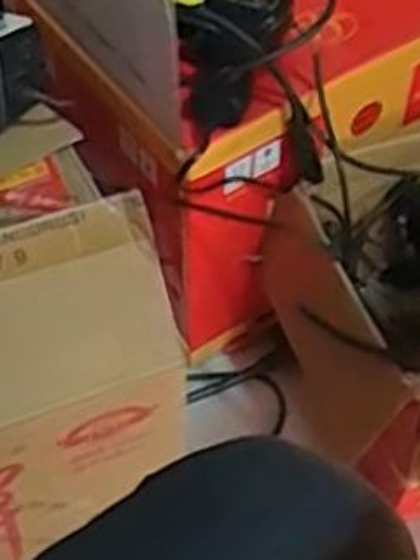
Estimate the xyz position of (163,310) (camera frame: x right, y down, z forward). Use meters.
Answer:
(-0.028, 0.019, 0.663)

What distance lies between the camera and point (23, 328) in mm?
644

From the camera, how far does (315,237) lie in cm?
85.7

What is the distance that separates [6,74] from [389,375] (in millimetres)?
347

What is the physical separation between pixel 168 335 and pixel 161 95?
0.699ft

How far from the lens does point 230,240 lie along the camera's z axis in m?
0.93

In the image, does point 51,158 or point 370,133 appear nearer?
point 51,158

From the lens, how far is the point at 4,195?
2.460ft

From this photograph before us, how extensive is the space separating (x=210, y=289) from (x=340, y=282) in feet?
0.55

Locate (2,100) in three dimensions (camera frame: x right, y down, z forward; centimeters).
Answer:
(-14.5, -12.5, 76.2)

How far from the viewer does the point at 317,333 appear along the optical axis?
2.807ft

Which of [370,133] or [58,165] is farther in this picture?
[370,133]

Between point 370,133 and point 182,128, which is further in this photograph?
point 370,133

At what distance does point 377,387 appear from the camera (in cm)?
80.7

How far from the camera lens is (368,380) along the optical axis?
81.7 centimetres

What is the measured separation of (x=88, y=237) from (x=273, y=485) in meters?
0.27

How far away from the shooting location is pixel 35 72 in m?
0.78

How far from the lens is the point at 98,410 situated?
26.94 inches

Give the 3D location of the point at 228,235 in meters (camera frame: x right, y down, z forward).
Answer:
(0.015, -0.038, 0.926)

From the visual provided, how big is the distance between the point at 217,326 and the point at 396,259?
0.17m
